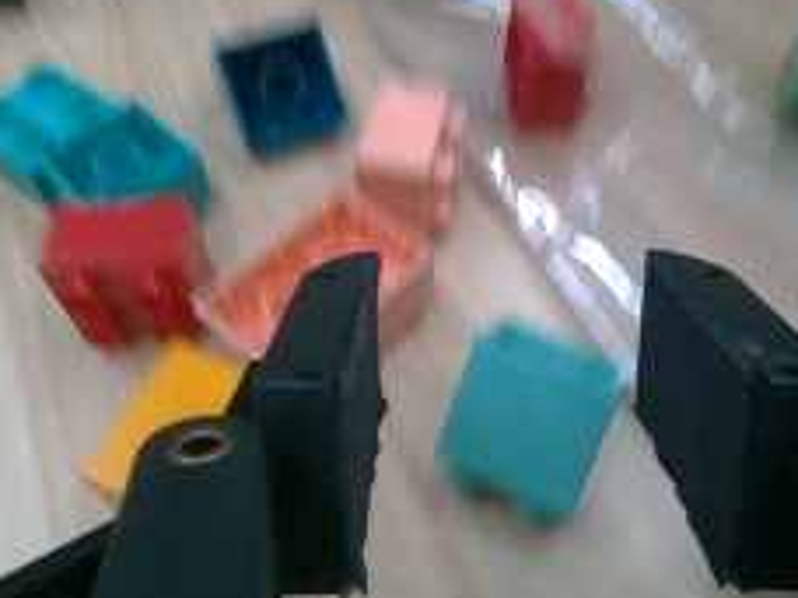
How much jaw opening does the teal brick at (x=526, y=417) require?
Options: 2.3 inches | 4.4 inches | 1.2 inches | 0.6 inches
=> 1.2 inches
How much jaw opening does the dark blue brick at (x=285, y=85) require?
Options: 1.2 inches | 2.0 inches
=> 1.2 inches
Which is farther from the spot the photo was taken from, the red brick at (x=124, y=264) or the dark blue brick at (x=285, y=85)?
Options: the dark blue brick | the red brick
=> the dark blue brick
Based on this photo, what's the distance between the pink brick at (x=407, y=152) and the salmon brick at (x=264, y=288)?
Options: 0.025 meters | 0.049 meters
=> 0.049 meters
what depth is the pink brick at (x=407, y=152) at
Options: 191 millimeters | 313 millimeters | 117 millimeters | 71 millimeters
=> 191 millimeters
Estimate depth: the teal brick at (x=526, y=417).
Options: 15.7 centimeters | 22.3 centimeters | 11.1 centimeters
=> 15.7 centimeters
